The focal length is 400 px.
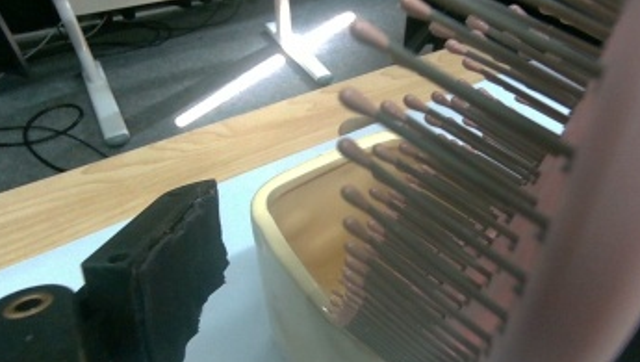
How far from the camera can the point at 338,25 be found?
1.89 meters

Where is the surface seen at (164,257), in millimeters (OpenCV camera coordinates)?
(-27, 13, 72)

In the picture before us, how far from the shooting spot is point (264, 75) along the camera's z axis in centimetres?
159.4

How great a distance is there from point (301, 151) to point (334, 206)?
6.25 inches

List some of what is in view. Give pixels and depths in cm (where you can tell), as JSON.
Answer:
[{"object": "brush", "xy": [577, 199]}, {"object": "cup", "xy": [307, 275], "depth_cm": 12.5}]

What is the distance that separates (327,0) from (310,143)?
1.92 metres

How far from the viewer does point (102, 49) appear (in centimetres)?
169.3

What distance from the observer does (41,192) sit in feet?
1.07

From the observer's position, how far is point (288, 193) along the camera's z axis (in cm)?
15.9

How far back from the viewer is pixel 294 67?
1631 mm

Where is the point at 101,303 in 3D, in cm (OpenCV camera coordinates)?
(-3.5, 2.0, 6.6)

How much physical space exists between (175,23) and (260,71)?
56.3 cm

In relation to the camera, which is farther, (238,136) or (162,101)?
(162,101)

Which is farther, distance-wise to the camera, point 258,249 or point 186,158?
point 186,158

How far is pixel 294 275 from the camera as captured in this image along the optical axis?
0.412ft

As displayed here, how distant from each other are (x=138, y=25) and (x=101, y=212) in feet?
5.91

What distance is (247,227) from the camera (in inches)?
10.92

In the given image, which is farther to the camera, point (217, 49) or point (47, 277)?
point (217, 49)
